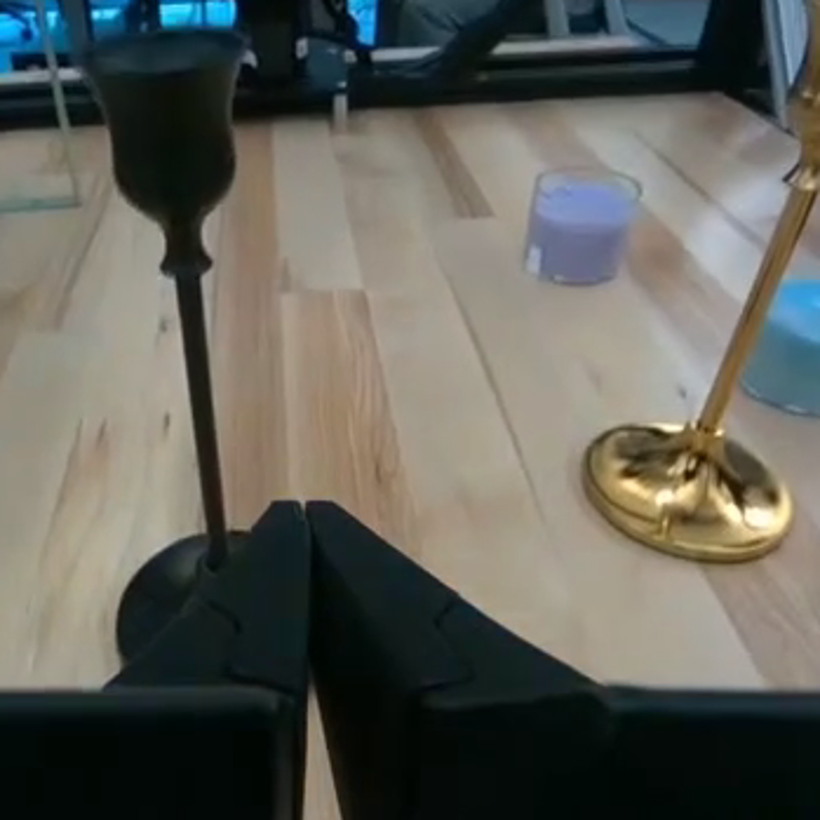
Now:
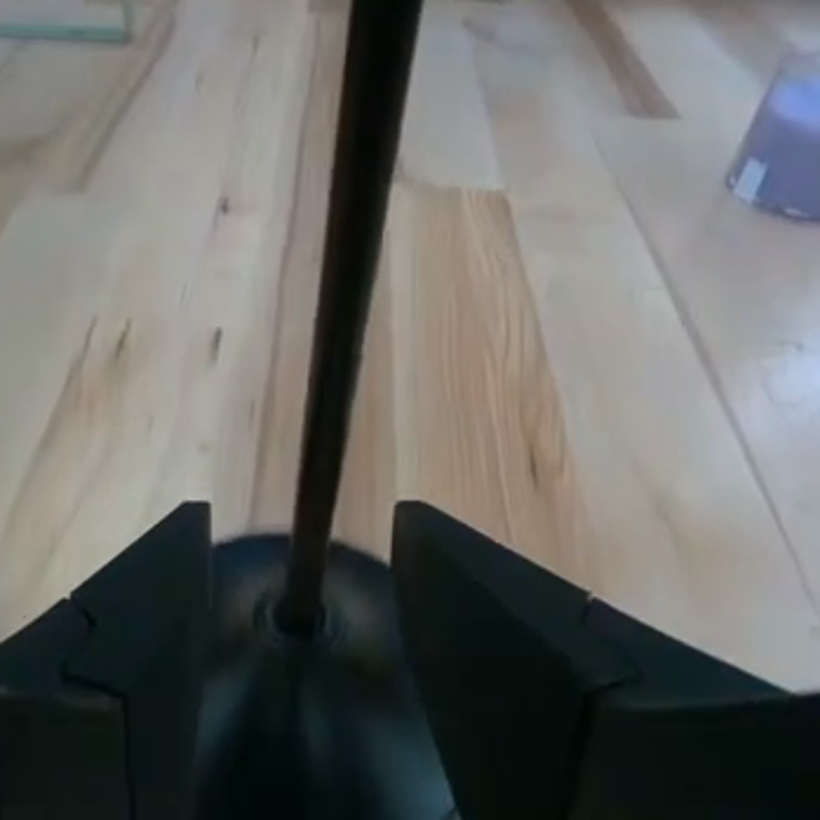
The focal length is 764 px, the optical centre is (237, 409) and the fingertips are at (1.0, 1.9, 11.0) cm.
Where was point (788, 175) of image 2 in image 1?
[555, 256]
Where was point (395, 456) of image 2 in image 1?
[288, 483]
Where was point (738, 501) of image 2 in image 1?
[509, 480]
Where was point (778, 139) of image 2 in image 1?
[546, 233]
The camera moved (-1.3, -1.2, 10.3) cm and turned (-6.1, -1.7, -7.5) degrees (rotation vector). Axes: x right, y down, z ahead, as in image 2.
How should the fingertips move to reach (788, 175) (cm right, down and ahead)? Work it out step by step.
Same point in image 1: (555, 256)
Lens distortion: small
With the camera's turn undone = (555, 256) rotated by (6.1, 1.7, 7.5) degrees = (614, 213)
Parallax in x = 614 - 788 = -174 px
Pixels from centre = 614 - 237 = 377 px
Depth = (focal length * move right - pixels from centre * move ahead) / parallax = (764 * (-1.3) - 377 * 10.3) / (-174) = (-993.2 - 3883.1) / (-174) = -4876.3 / (-174) = 28.0 cm
Right of the camera ~ 20.5 cm
Down from the camera ~ -8.7 cm
Offset = (right, down, depth) - fingertips = (20.5, -8.7, 28.0) - (1.0, 1.9, 11.0) = (19.5, -10.6, 17.0) cm
Is that point where the fingertips would close? no
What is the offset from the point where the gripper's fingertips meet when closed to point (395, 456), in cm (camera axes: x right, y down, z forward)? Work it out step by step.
Same point in image 1: (288, 483)
Lens distortion: small
With the camera's turn undone = (288, 483) rotated by (6.1, 1.7, 7.5) degrees = (306, 409)
Parallax in x = 306 - 395 = -89 px
Pixels from centre = 306 - 237 = 69 px
Depth = (focal length * move right - pixels from centre * move ahead) / parallax = (764 * (-1.3) - 69 * 10.3) / (-89) = (-993.2 - 710.7) / (-89) = -1703.9 / (-89) = 19.1 cm
Right of the camera = (x - centre x) * depth / focal length = (395 - 237) * 19.1 / 764 = 4.0 cm
Down from the camera = (y - centre y) * depth / focal length = (456 - 409) * 19.1 / 764 = 1.2 cm
Offset = (right, down, depth) - fingertips = (4.0, 1.2, 19.1) - (1.0, 1.9, 11.0) = (3.0, -0.7, 8.1) cm
Is that point where the fingertips would close? no
